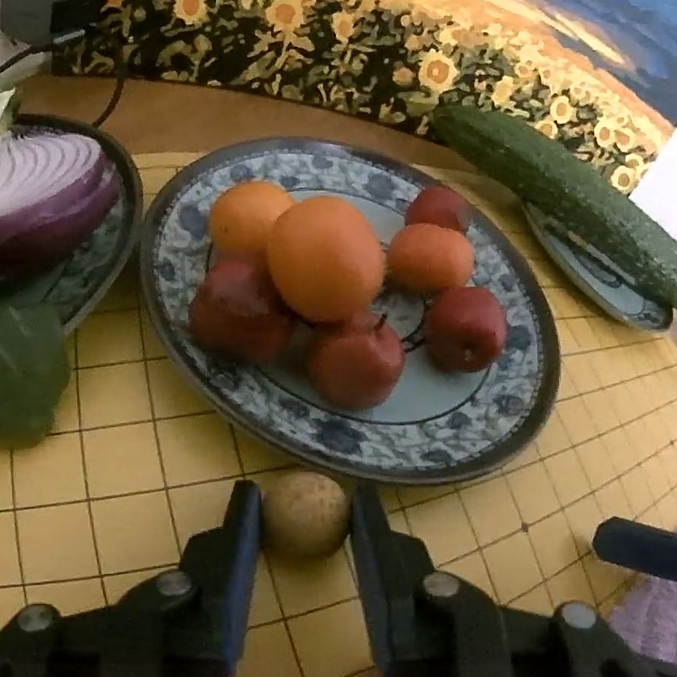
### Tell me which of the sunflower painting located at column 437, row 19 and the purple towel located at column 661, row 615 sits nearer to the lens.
The purple towel is in front.

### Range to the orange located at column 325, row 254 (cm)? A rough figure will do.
The camera is 11 cm from the orange located at column 325, row 254.

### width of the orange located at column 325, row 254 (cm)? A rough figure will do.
Roughly 3 cm.

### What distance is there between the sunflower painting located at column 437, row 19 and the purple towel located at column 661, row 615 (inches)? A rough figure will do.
Around 14 in, point to point.

